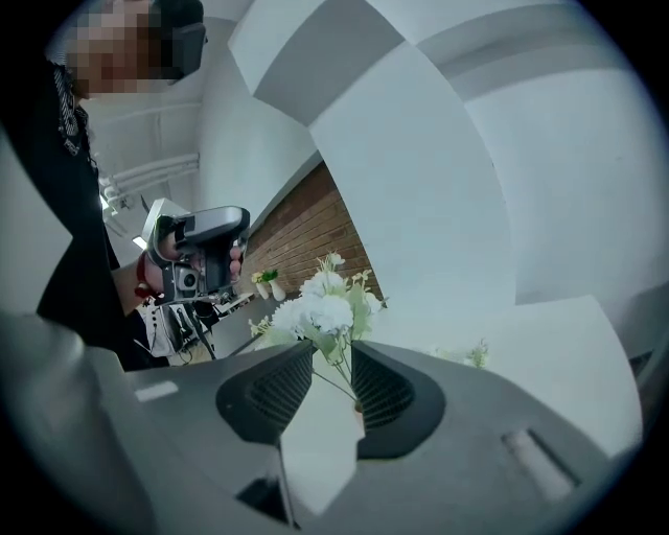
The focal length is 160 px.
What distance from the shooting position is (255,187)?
2.748ft

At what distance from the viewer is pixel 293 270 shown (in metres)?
1.24

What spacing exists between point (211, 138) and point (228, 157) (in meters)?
0.48

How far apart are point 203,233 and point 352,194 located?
408mm

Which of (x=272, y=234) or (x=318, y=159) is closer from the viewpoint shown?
(x=318, y=159)

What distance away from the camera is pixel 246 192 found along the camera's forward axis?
3.061 feet

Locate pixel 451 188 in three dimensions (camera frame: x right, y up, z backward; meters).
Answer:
(0.266, 0.169, -0.281)

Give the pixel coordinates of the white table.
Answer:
[543,355]

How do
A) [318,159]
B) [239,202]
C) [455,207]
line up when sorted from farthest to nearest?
1. [239,202]
2. [318,159]
3. [455,207]

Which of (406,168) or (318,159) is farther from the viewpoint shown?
(318,159)

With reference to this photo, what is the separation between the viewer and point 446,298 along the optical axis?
391mm

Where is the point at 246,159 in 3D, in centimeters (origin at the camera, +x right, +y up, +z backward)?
(-51.7, 63.8, -78.1)

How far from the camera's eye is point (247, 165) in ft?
2.62

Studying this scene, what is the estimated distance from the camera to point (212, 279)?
0.637 ft

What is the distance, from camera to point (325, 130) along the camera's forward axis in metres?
0.40

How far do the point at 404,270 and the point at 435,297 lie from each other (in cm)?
12.7

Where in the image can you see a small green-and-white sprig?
[476, 355]

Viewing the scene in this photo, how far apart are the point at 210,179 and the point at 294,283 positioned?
1.44 meters

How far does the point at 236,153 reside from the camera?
81.5 centimetres
